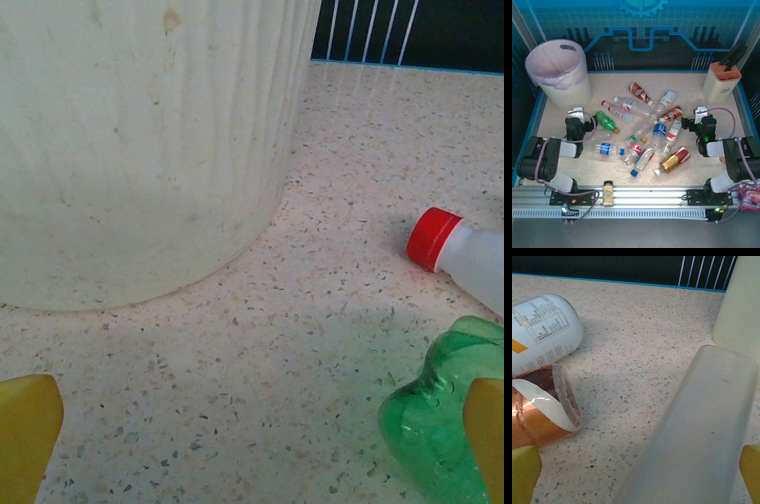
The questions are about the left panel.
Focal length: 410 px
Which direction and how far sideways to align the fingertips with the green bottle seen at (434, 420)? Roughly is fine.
Right: 0.05 m.

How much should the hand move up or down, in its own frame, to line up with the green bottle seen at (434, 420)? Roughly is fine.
Down: 0.03 m.

